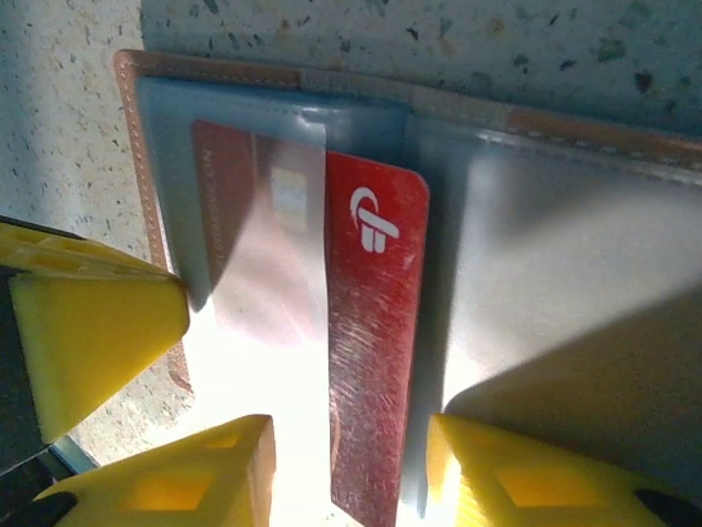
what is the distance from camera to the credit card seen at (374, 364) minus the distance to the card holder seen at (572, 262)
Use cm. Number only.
2.3
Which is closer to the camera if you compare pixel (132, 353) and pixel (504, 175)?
pixel (504, 175)
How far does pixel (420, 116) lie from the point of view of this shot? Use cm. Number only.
8.0
